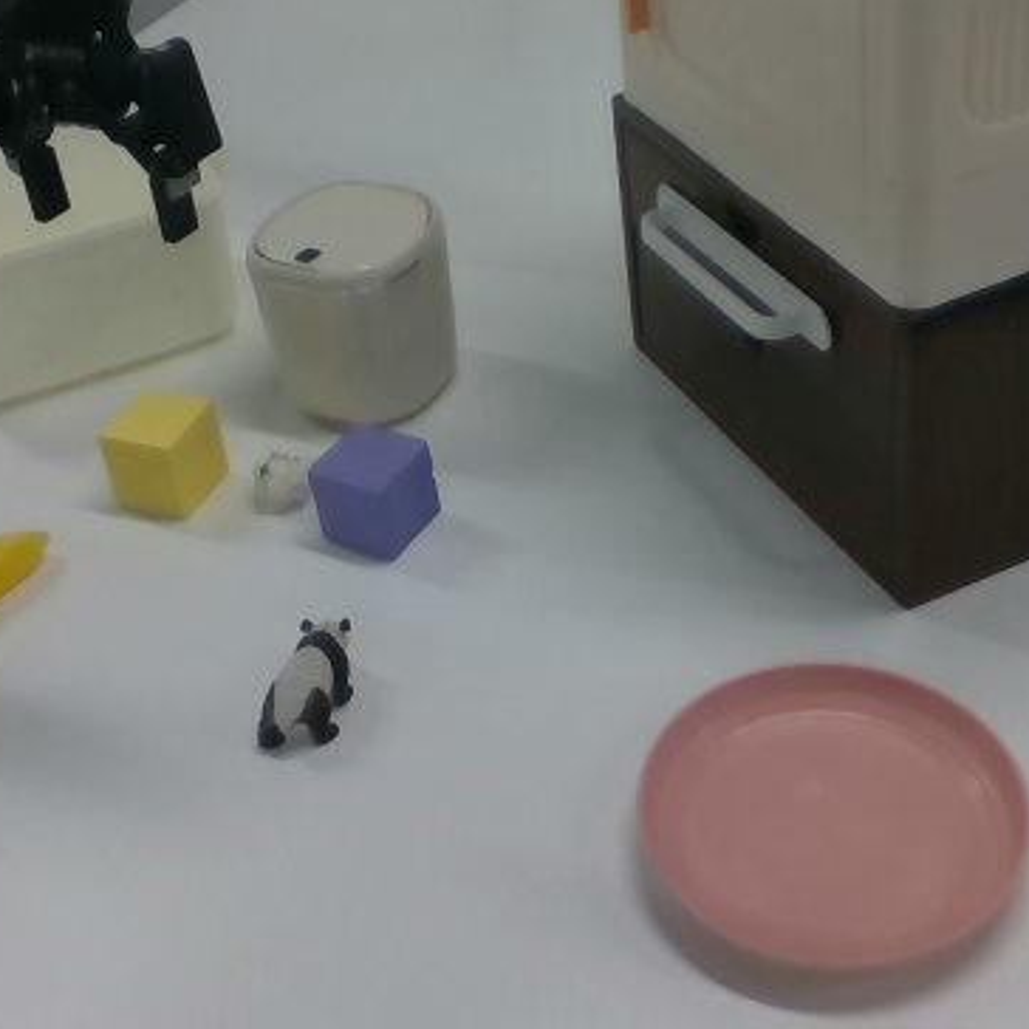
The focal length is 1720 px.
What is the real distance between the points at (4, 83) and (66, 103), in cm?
6.1
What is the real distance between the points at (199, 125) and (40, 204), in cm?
12.3
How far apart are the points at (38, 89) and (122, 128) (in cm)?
5.1
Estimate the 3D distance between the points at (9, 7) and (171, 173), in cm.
11.0
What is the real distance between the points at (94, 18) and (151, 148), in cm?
6.8
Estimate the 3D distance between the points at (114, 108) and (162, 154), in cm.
3.3
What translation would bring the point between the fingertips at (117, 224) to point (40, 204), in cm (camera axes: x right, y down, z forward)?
-4.3, -1.1, 1.1
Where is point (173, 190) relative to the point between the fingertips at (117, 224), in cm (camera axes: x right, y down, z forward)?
3.8, -1.4, -4.7
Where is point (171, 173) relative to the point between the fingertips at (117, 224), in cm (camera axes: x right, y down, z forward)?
3.7, -2.1, -5.2
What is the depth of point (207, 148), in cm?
84.7
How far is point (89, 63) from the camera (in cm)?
83.9
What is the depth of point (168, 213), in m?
0.865
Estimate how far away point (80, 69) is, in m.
0.844
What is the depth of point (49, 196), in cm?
92.2
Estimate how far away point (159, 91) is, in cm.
82.2
